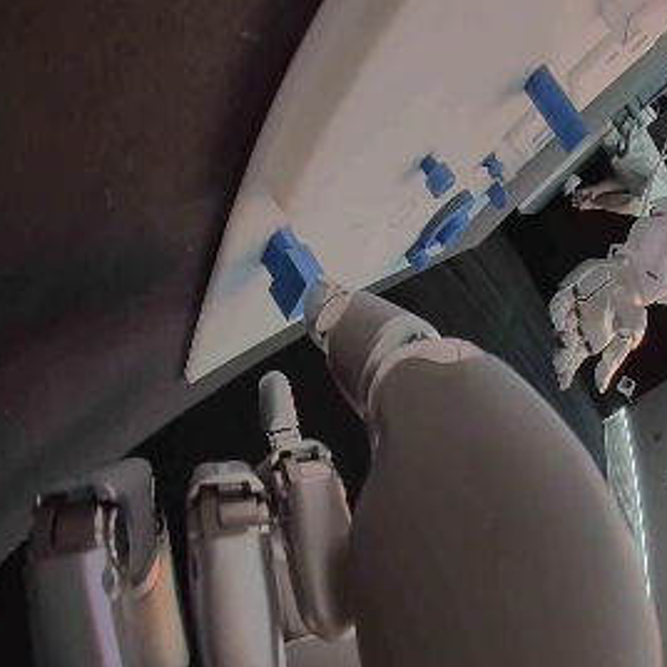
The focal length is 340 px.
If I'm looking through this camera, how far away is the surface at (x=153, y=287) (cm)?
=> 11.9 centimeters
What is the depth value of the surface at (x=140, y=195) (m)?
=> 0.088 meters
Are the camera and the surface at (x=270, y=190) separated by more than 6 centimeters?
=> yes
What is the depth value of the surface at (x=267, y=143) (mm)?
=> 100 millimeters
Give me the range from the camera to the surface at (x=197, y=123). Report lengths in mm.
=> 85 millimeters
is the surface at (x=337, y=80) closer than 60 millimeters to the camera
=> no
